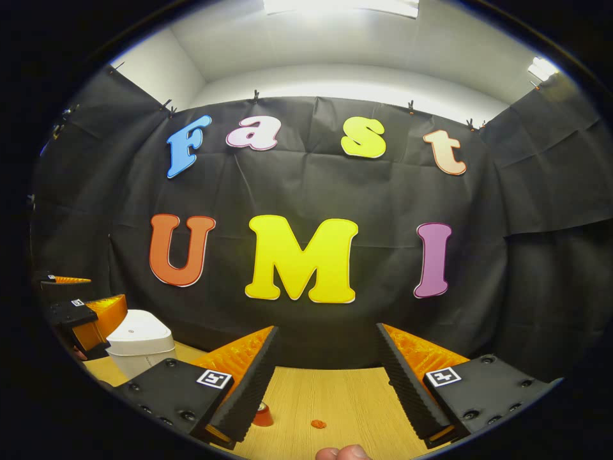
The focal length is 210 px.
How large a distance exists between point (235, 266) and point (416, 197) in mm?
707

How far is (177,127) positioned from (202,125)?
201 millimetres

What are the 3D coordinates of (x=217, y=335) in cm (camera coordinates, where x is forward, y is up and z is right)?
(62.4, -44.4, -35.1)

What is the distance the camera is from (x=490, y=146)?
0.689 meters

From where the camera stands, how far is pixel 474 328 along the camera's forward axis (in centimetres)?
53.5

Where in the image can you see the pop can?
(262, 415)

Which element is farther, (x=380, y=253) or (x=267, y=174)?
(x=267, y=174)

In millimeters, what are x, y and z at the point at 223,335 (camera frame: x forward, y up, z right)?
(622, -438, -322)

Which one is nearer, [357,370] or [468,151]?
[357,370]

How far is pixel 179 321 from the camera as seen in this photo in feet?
2.036

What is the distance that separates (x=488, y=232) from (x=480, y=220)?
69 mm

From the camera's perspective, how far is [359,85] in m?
0.894

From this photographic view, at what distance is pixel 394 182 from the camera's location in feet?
2.298

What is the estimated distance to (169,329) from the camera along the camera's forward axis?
607 mm

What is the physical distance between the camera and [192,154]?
0.770m

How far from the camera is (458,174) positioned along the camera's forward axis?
2.259 feet

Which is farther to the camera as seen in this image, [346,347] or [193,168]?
[193,168]

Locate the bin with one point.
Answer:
(139, 348)

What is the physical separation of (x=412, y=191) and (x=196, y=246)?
0.842 metres

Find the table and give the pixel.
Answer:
(354, 396)
